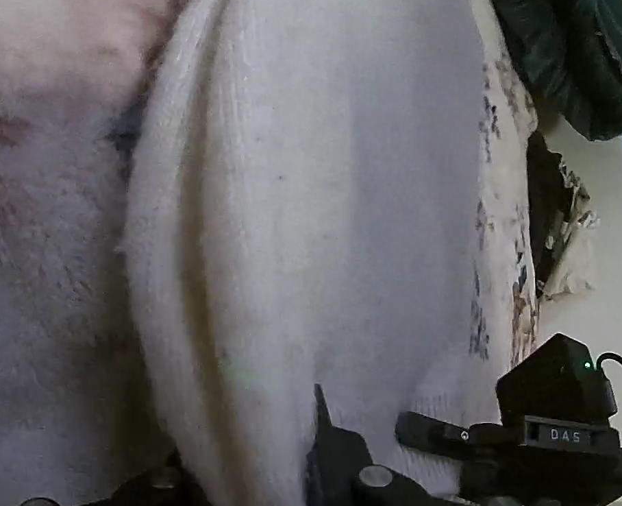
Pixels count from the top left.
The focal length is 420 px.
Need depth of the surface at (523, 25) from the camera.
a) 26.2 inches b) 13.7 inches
a) 26.2 inches
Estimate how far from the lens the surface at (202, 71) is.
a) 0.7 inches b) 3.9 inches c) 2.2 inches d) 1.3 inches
b) 3.9 inches
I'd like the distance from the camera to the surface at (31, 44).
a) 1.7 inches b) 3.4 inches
b) 3.4 inches
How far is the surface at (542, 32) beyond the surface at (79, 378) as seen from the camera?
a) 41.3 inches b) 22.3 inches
b) 22.3 inches
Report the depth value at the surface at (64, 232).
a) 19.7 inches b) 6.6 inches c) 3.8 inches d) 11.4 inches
c) 3.8 inches
